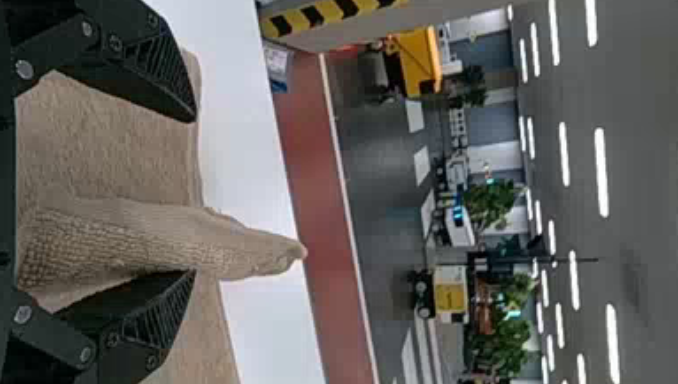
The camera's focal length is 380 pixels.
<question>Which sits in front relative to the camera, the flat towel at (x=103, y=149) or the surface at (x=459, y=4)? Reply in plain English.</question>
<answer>Of the flat towel at (x=103, y=149) and the surface at (x=459, y=4), the lower depth value goes to the flat towel at (x=103, y=149).</answer>
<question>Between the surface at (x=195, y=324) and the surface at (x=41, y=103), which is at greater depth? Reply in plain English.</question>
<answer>Between the surface at (x=195, y=324) and the surface at (x=41, y=103), the one lying at greater depth is the surface at (x=195, y=324).</answer>
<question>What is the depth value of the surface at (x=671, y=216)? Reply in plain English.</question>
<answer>The depth of the surface at (x=671, y=216) is 3.62m.</answer>
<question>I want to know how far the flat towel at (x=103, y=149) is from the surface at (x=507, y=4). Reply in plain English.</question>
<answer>The surface at (x=507, y=4) lies at a distance from the flat towel at (x=103, y=149) of about 2.62m.</answer>
